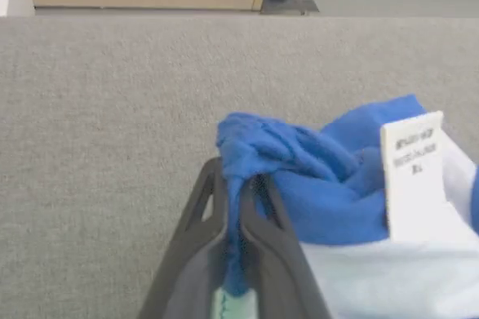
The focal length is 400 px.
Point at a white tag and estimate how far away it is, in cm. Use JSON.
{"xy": [410, 136], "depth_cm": 10.0}
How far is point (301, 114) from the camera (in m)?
0.256
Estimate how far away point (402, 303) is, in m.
0.101
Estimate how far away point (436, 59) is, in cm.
32.4
